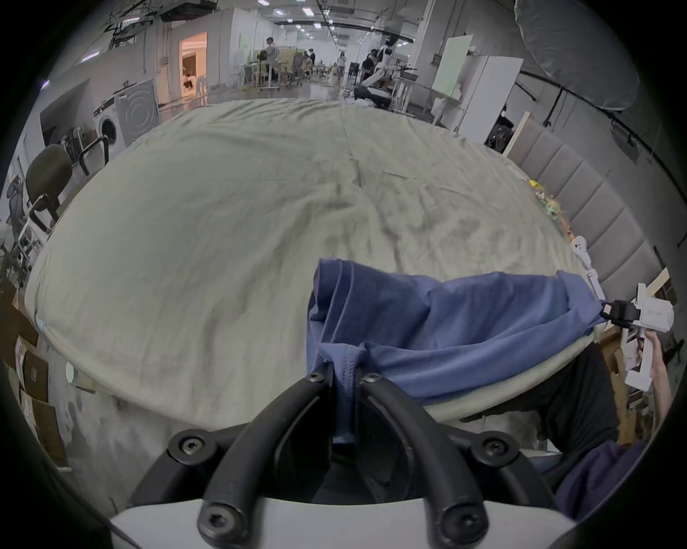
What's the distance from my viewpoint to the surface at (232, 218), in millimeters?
227 mm

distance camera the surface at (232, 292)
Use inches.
7.1 in

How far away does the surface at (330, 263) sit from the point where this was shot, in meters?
0.158 m

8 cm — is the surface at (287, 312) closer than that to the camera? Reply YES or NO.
NO

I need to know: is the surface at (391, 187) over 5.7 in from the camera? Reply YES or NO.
YES

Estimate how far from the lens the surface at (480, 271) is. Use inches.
9.5 in

